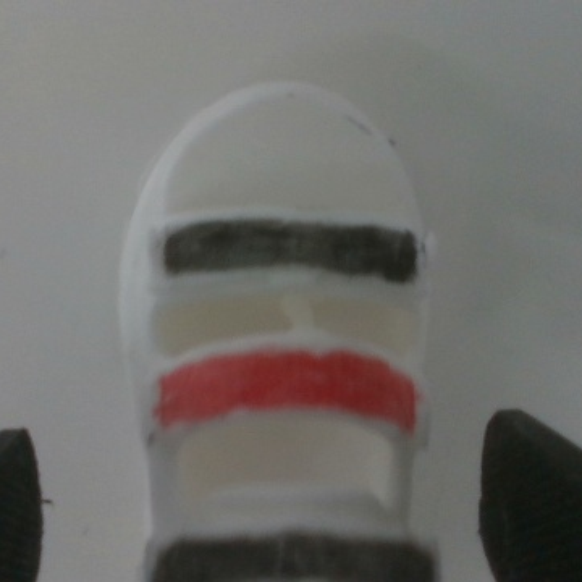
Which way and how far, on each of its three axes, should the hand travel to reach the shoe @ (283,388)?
Right: 0.1 centimetres, up: 2.0 centimetres, back: 0.9 centimetres.
